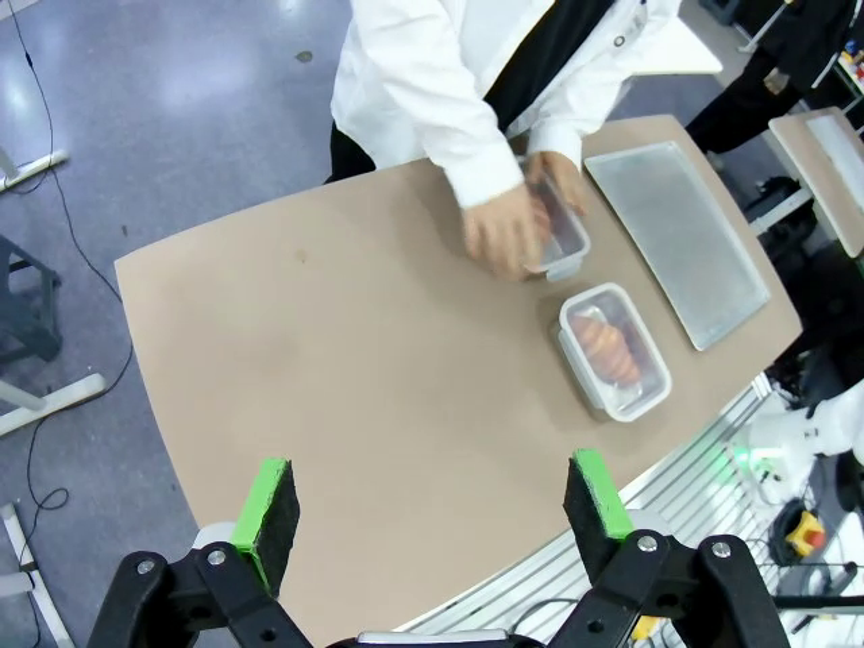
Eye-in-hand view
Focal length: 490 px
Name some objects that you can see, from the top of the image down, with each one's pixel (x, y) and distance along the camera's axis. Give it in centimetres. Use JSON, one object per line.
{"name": "translucent plastic tray", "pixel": [713, 285], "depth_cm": 84.1}
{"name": "gray plastic stool", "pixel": [37, 332], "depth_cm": 113.2}
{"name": "croissant", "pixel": [605, 346], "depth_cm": 68.0}
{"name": "yellow emergency stop button", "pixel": [809, 536], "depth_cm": 79.5}

